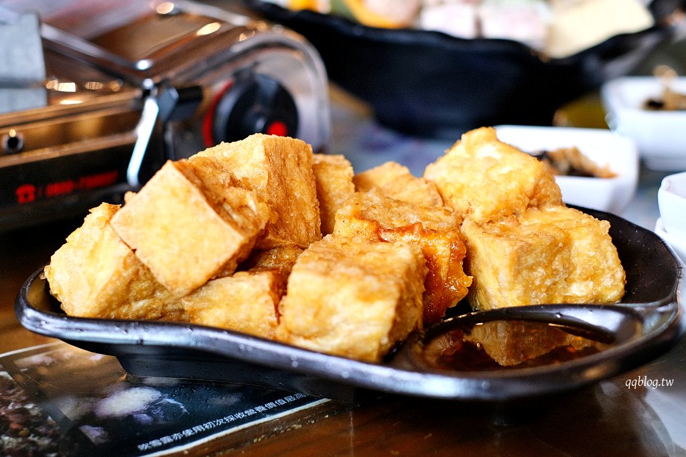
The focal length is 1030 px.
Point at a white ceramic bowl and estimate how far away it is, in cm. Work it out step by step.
Pixel: (593, 150)
Edge pixels: (499, 125), (635, 189)
Apparent size = sqrt((635 - 499)^2 + (189 - 125)^2) = 150 px
Real size ≈ 6.8 cm
Distance from the camera = focal length * real size / apparent size = 1030 * 6.8 / 150 = 46.7 cm
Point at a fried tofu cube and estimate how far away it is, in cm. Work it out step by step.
Pixel: (542, 259)
Edge pixels: (467, 259), (620, 261)
Apparent size = sqrt((620 - 467)^2 + (261 - 259)^2) = 153 px
Real size ≈ 4.7 cm
Distance from the camera = focal length * real size / apparent size = 1030 * 4.7 / 153 = 31.6 cm
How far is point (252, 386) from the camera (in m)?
0.314
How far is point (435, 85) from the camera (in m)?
0.572
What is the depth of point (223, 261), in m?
0.293
